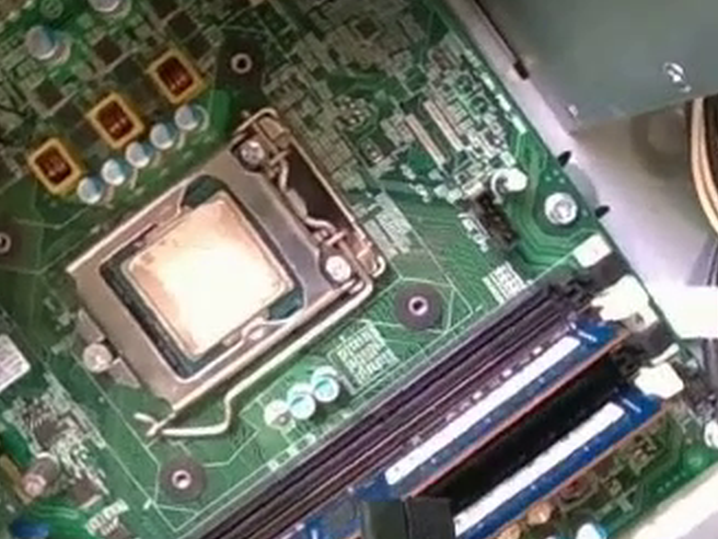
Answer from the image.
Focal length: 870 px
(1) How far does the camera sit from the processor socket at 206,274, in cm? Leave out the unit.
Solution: 21.2
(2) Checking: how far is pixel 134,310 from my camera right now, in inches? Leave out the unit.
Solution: 8.5
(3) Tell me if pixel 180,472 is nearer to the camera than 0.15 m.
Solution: no
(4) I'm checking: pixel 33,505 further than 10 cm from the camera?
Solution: yes
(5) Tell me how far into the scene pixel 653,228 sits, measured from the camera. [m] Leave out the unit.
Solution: 0.231
